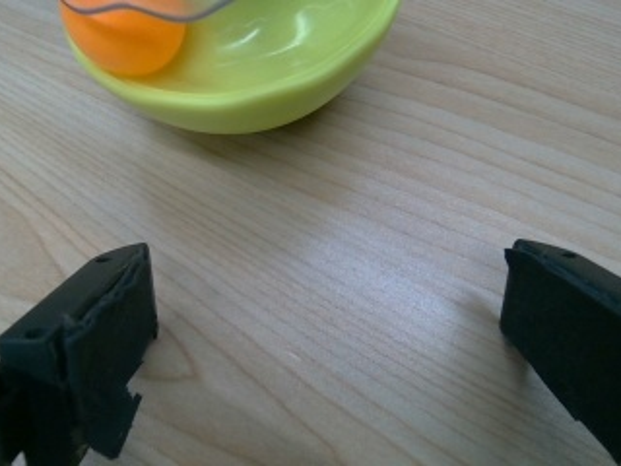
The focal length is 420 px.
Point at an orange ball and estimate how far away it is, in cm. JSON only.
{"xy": [130, 43], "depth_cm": 8.8}
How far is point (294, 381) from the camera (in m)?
0.10
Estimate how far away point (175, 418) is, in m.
0.09
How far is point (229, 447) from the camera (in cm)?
8.8
